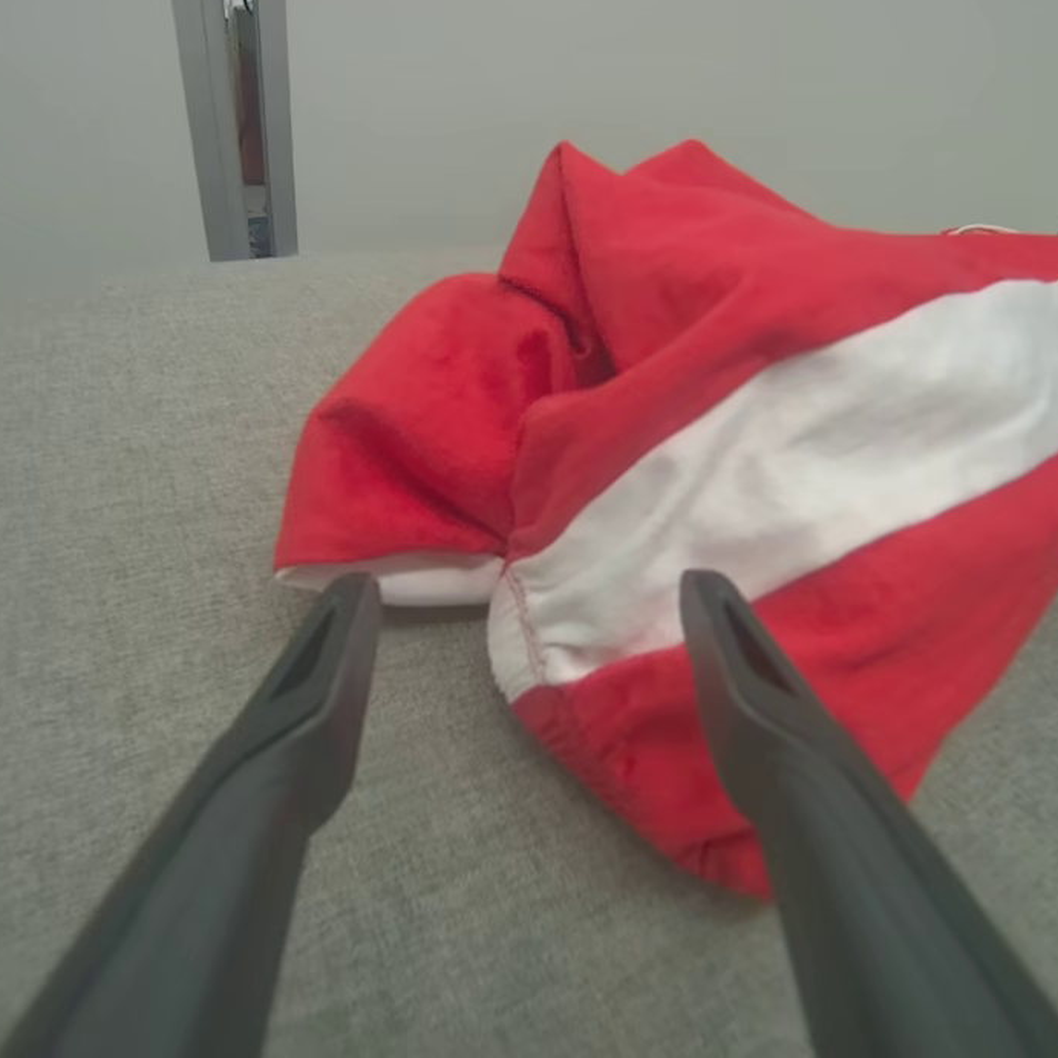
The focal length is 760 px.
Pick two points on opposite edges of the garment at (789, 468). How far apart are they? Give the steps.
Real size ≈ 12.9 cm
Edge pixels: (503, 263), (1025, 637)
Size in pixels = √((1025 − 503)² + (637 − 263)²) = 642 px
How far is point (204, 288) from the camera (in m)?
0.29
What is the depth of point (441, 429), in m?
0.15
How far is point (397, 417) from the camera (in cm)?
14.8
